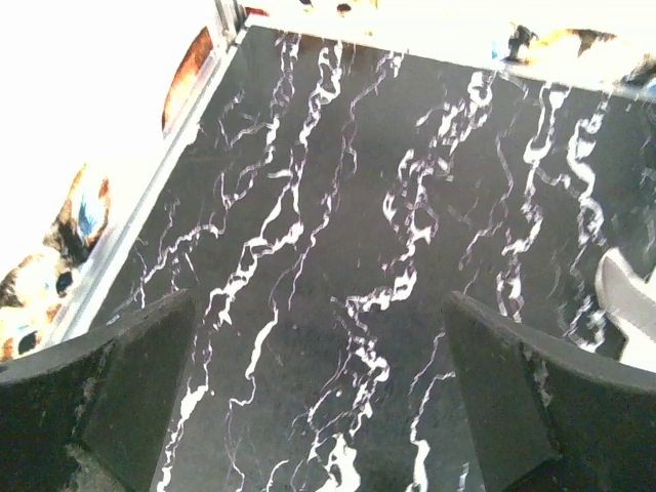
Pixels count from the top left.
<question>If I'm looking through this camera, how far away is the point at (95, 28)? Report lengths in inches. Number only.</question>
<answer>13.4</answer>
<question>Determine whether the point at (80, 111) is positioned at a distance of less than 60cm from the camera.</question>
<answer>Yes.</answer>
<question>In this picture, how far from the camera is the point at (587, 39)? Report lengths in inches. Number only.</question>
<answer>15.9</answer>
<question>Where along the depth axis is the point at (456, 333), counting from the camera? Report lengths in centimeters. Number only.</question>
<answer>13.6</answer>
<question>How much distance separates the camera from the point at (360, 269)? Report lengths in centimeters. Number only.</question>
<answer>34.8</answer>
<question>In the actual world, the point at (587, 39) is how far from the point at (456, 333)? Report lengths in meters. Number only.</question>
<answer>0.425</answer>
